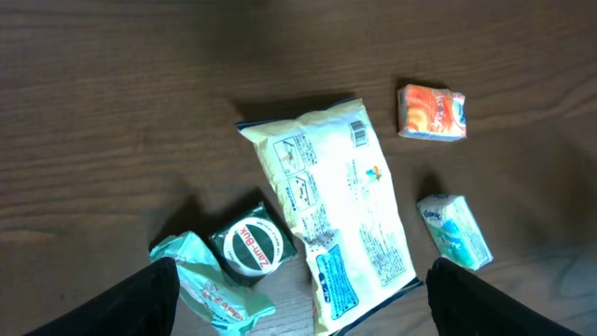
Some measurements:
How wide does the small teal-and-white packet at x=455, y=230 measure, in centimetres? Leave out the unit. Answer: 5.1
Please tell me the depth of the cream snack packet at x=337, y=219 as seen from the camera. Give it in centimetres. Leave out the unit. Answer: 28.9
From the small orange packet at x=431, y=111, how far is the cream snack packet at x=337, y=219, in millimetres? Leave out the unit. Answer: 150
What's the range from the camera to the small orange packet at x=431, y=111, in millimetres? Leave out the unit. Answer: 315
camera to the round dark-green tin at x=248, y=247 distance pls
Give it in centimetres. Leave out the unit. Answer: 28.6
